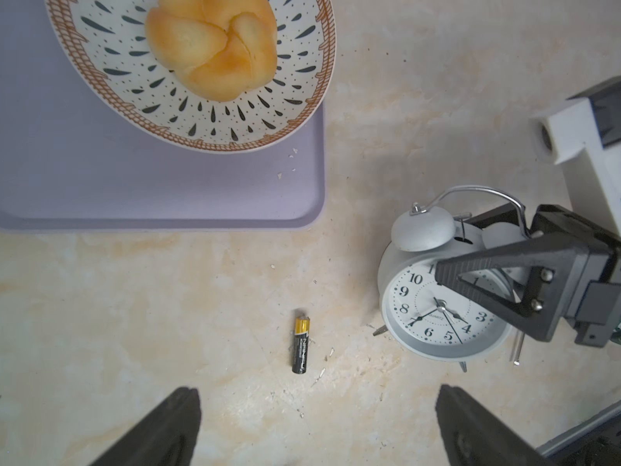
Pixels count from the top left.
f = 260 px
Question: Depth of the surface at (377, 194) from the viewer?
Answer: about 28.6 centimetres

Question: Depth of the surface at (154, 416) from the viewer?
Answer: about 7.5 centimetres

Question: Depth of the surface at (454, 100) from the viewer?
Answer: about 32.4 centimetres

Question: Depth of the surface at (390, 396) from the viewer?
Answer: about 28.1 centimetres

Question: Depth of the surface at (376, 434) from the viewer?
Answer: about 27.4 centimetres

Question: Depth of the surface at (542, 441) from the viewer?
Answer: about 35.0 centimetres

